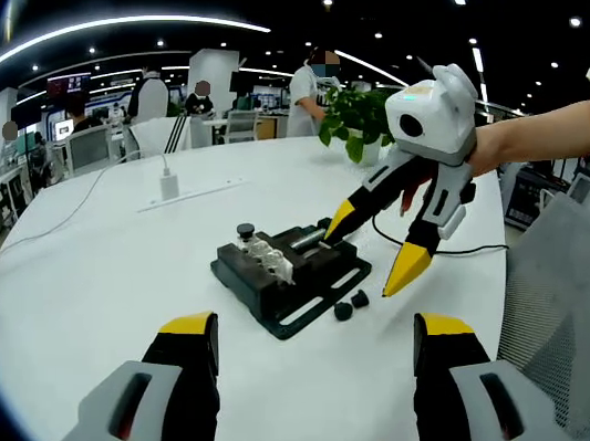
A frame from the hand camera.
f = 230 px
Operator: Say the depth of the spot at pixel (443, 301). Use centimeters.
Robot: 22.1cm
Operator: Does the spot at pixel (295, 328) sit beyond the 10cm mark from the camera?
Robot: yes
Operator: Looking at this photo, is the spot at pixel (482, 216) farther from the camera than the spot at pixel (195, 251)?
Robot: yes
